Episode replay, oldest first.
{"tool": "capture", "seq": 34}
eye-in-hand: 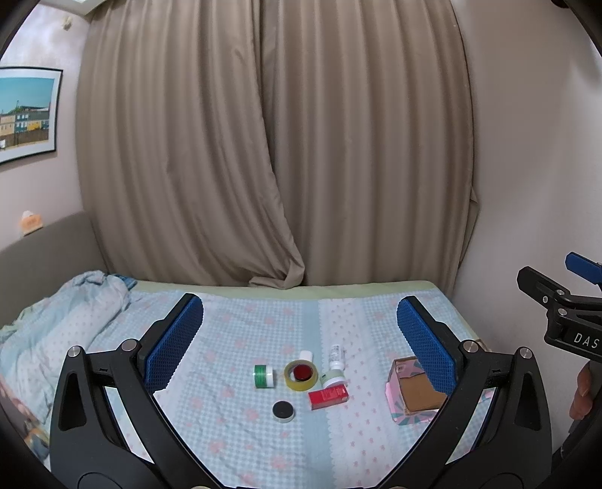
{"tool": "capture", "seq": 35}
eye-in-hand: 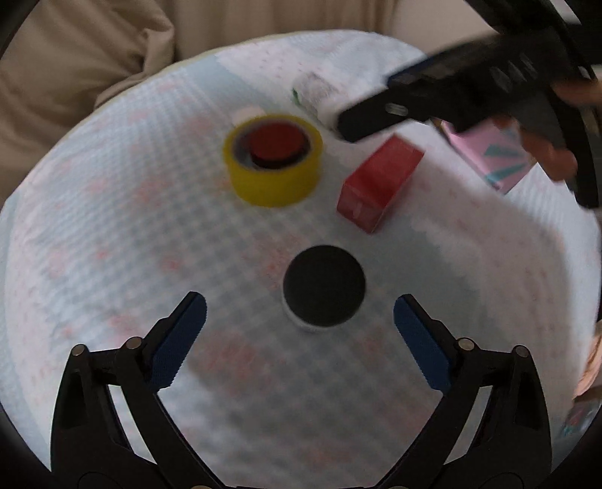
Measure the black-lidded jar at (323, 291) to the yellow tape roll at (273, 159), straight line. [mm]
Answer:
About 123 millimeters
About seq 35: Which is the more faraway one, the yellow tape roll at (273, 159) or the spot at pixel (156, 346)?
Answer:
The yellow tape roll at (273, 159)
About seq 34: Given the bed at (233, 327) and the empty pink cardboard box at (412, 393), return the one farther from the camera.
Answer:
The bed
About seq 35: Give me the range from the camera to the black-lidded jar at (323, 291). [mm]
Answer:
About 139 millimeters
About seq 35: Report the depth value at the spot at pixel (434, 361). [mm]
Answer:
About 67 millimeters
